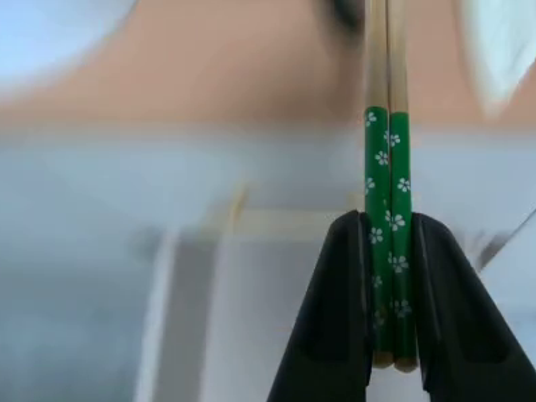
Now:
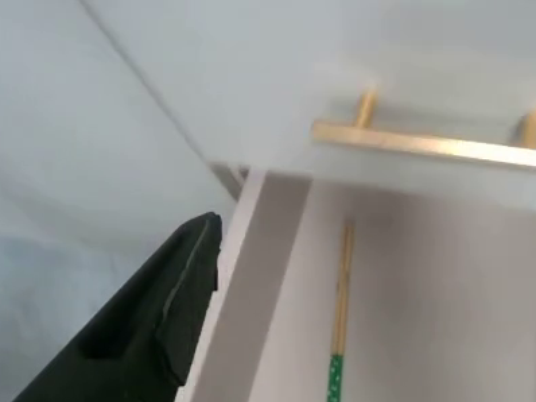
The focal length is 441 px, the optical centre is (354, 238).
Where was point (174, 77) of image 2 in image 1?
[88, 192]
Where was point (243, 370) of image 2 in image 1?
[191, 389]
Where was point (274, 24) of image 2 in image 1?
[159, 163]
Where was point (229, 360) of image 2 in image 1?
[177, 386]
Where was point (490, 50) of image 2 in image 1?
[315, 162]
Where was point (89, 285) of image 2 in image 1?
[26, 331]
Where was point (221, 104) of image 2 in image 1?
[130, 202]
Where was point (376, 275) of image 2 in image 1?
[291, 287]
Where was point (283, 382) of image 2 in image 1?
[228, 390]
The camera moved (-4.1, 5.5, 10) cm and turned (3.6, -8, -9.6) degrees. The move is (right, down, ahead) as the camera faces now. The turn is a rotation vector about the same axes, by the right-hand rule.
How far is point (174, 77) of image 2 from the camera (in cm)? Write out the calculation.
Match in image 1: (88, 192)
Lens distortion: small
Corrected for the turn = (88, 192) rotated by (-3.6, 8, 9.6) degrees = (175, 186)
Parallax in y = 186 - 77 = 109 px
Pixels from centre = 186 - 238 = -52 px
Depth = (focal length * move down - pixels from centre * move ahead) / parallax = (441 * 5.5 - (-52) * 10) / 109 = (2425.5 - (-520)) / 109 = 2945.5 / 109 = 27.0 cm
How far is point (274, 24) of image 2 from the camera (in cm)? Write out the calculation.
Match in image 1: (159, 163)
Lens distortion: small
Corrected for the turn = (159, 163) rotated by (-3.6, 8, 9.6) degrees = (242, 169)
Parallax in y = 169 - 24 = 145 px
Pixels from centre = 169 - 238 = -69 px
Depth = (focal length * move down - pixels from centre * move ahead) / parallax = (441 * 5.5 - (-69) * 10) / 145 = (2425.5 - (-690)) / 145 = 3115.5 / 145 = 21.5 cm
